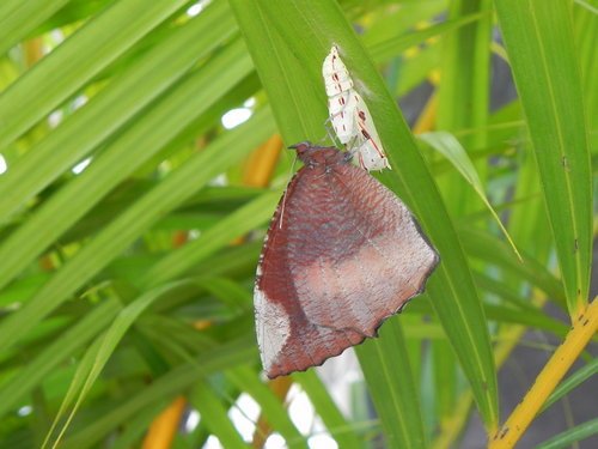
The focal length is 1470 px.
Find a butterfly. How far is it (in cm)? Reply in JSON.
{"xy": [333, 262], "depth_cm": 28.3}
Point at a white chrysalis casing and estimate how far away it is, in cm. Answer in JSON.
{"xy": [352, 115], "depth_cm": 28.6}
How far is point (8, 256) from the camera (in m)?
0.37
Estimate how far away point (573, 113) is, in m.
0.31
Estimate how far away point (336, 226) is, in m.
0.29
